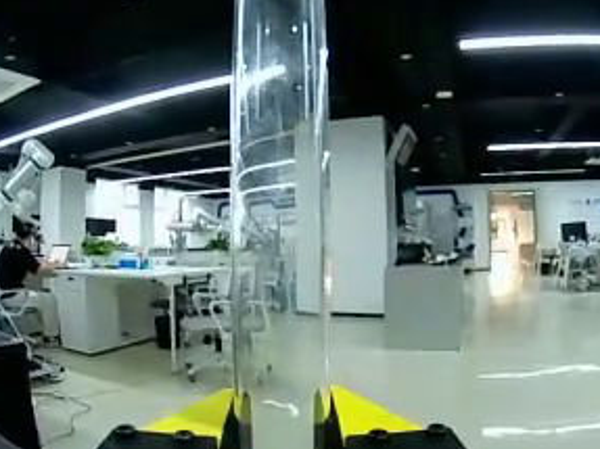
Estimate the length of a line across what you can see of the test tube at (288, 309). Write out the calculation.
Physical size ~ 2.2 cm
Opposite edges: (231, 309), (327, 309)
Apparent size = 327 - 231 = 96 px
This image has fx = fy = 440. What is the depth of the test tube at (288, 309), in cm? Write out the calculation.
Depth = focal length * physical size / apparent size = 440 * 2.2 / 96 = 10.1 cm
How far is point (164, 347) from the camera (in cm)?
372.1
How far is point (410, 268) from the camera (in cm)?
365.0
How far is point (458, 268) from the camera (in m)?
3.518
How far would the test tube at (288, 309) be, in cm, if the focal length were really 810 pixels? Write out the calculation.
Depth = focal length * physical size / apparent size = 810 * 2.2 / 96 = 18.6 cm
